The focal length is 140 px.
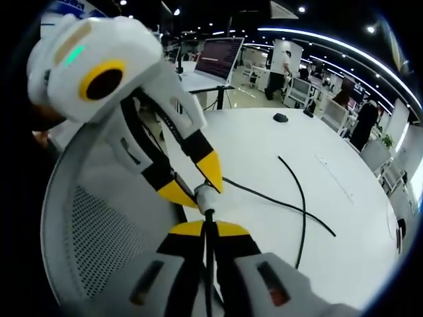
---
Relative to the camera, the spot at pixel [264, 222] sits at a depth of 28.2 cm.
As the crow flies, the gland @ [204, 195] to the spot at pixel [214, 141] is 37.5 cm.
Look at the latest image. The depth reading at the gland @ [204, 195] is 12.4 cm.
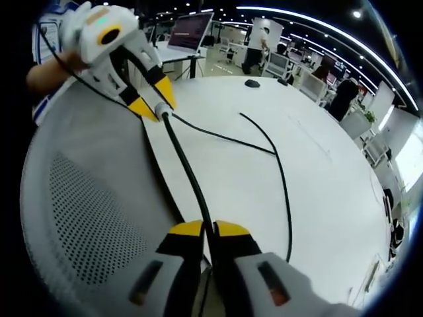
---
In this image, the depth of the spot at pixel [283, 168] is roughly 34.6 cm.
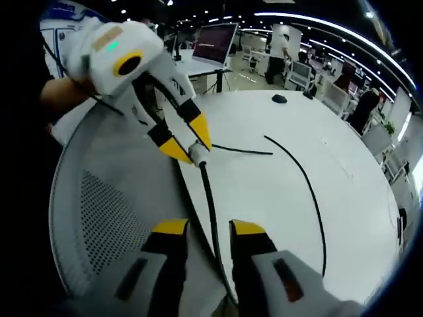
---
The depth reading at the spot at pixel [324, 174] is 35.1 cm.
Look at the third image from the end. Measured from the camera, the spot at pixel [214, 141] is 48.5 cm away.
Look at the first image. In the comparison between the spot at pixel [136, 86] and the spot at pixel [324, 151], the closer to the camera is the spot at pixel [136, 86].
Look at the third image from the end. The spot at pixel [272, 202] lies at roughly 32.2 cm from the camera.
